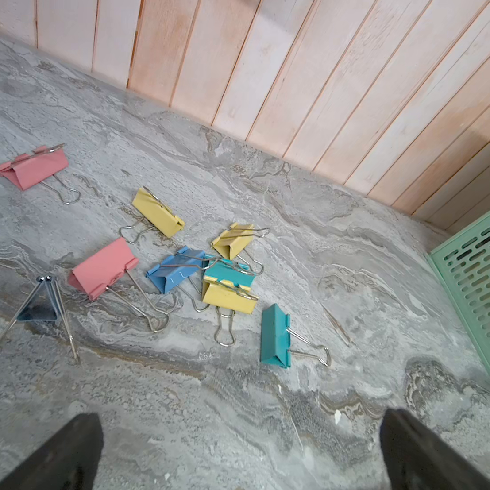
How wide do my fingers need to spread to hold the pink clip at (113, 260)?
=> Maybe 2.5 cm.
